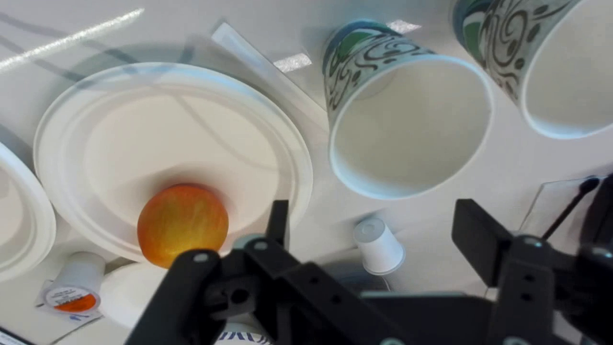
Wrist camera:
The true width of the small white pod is 42 mm.
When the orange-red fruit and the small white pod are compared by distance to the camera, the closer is the orange-red fruit.
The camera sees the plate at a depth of 278 mm.
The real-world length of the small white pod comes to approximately 61 mm.
